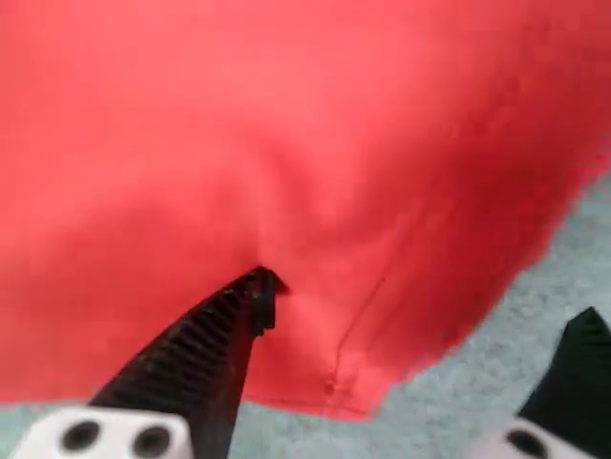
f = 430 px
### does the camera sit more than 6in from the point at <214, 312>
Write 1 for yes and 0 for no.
0

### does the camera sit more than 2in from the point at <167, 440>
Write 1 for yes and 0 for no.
1

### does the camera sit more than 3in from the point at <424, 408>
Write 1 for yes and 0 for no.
1

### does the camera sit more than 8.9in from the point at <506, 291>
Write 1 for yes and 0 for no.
0

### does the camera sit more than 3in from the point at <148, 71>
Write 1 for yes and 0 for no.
1

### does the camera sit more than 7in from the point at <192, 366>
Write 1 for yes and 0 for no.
0

